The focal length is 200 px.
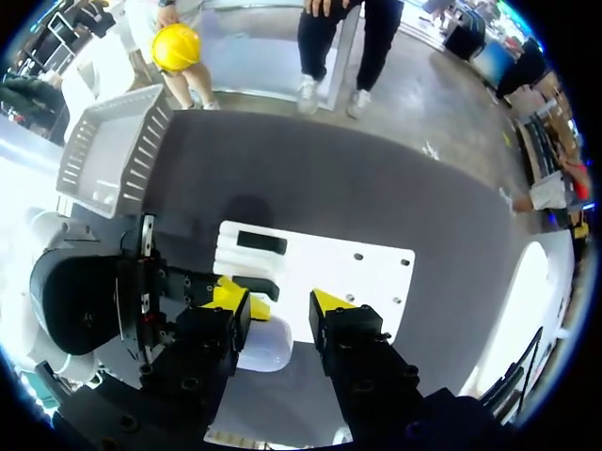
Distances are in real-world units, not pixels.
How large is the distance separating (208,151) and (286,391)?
41.9 cm

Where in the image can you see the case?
(268, 343)

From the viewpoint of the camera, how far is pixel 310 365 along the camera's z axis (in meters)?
0.247

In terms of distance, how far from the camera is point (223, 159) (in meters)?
0.287

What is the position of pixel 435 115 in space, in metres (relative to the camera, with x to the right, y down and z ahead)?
(1.100, -0.789, 1.029)

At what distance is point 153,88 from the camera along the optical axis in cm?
22.7

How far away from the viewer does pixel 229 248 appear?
267 millimetres

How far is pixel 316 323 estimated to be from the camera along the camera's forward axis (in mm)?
91

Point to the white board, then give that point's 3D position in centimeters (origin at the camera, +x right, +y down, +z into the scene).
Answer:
[348, 268], at (8.1, 6.6, 25.8)

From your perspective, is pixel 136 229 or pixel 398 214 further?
pixel 398 214

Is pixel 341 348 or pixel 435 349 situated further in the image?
pixel 435 349

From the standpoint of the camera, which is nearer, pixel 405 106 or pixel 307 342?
pixel 307 342

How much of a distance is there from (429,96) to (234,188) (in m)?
1.695

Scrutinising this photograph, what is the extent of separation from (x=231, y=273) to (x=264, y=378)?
187 mm

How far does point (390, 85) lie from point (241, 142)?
1410mm

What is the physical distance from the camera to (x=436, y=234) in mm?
263

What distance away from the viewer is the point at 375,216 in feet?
0.888

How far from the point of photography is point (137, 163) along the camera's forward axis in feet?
0.802

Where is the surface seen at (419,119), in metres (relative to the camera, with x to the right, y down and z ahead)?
(0.901, -0.698, 1.034)
